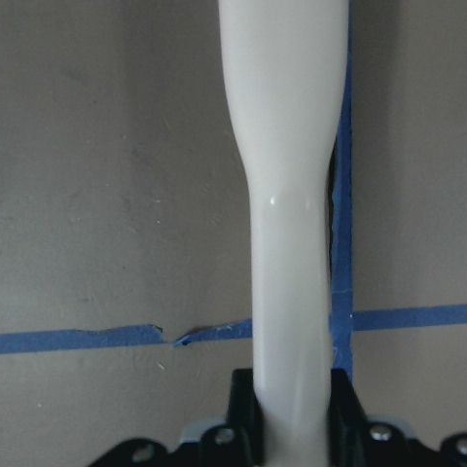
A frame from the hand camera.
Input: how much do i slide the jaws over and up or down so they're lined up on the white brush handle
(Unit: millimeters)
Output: 3 millimeters left / 119 millimeters up
